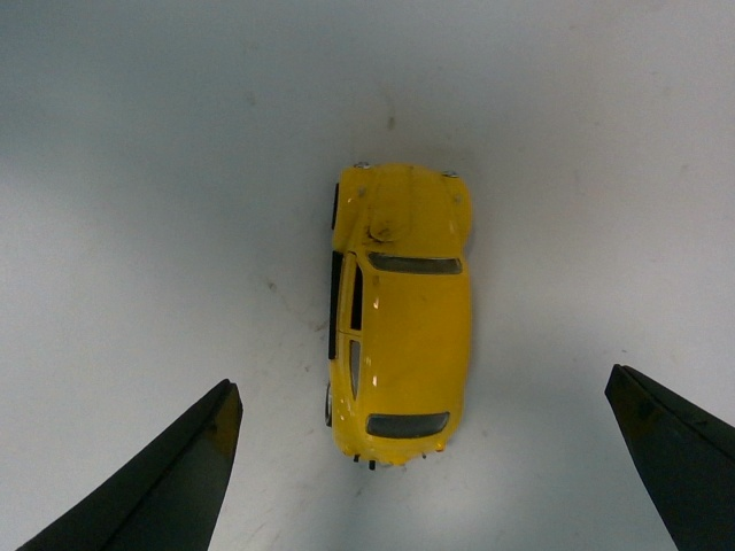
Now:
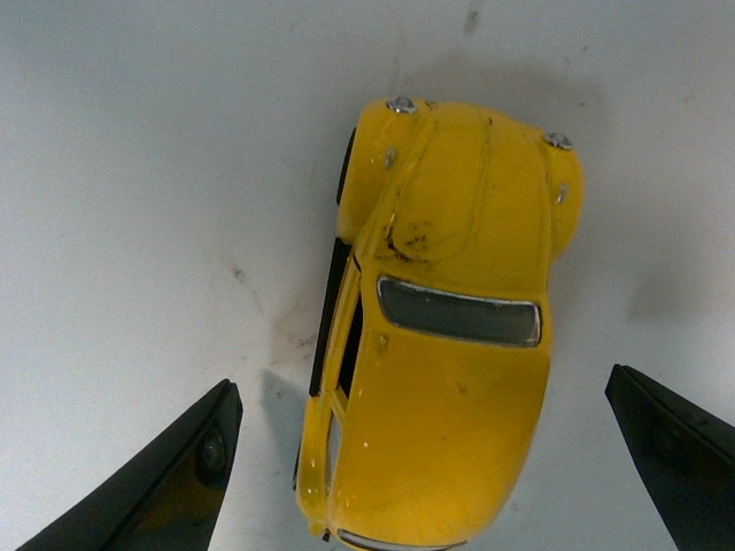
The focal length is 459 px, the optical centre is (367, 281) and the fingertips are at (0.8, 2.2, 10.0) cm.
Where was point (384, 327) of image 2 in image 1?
[375, 272]
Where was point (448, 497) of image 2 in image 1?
[429, 371]
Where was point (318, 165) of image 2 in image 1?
[315, 212]
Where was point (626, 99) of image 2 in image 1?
[485, 153]
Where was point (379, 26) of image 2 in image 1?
[340, 131]
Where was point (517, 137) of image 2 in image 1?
[427, 174]
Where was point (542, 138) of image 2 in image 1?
[441, 173]
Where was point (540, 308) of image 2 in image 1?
[459, 259]
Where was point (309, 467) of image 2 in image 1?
[340, 403]
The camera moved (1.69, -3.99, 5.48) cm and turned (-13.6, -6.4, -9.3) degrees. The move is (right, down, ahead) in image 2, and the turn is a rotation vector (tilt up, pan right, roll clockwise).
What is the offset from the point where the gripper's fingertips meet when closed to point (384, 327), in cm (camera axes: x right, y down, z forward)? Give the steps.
Match in image 1: (375, 272)
Lens distortion: small
Corrected for the turn = (375, 272) rotated by (13.6, 6.4, 9.3) degrees = (438, 166)
Disparity in y = 166 - 327 = -161 px
Pixels from centre = 166 - 281 = -115 px
Depth = (focal length × move down - pixels from centre × move ahead) / disparity = (459 × (-3.99) - (-115) × 5.48) / (-161) = (-1831.41 - (-630.2)) / (-161) = -1201.21 / (-161) = 7.5 cm
Right of the camera = (x - centre x) × depth / focal length = (384 - 367) × 7.5 / 459 = 0.3 cm
Down from the camera = (y - centre y) × depth / focal length = (327 - 281) × 7.5 / 459 = 0.8 cm
Offset = (right, down, depth) - fingertips = (0.3, 0.8, 7.5) - (0.8, 2.2, 10.0) = (-0.5, -1.4, -2.5) cm
Between the fingers? no
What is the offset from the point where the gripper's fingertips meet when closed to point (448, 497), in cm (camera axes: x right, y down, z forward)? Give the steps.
Match in image 1: (429, 371)
Lens distortion: small
Corrected for the turn = (429, 371) rotated by (13.6, 6.4, 9.3) degrees = (474, 275)
Disparity in y = 275 - 497 = -222 px
Pixels from centre = 275 - 281 = -6 px
Depth = (focal length × move down - pixels from centre × move ahead) / disparity = (459 × (-3.99) - (-6) × 5.48) / (-222) = (-1831.41 - (-32.88)) / (-222) = -1798.53 / (-222) = 8.1 cm
Right of the camera = (x - centre x) × depth / focal length = (448 - 367) × 8.1 / 459 = 1.4 cm
Down from the camera = (y - centre y) × depth / focal length = (497 - 281) × 8.1 / 459 = 3.8 cm
Offset = (right, down, depth) - fingertips = (1.4, 3.8, 8.1) - (0.8, 2.2, 10.0) = (0.6, 1.6, -1.9) cm
Between the fingers? yes
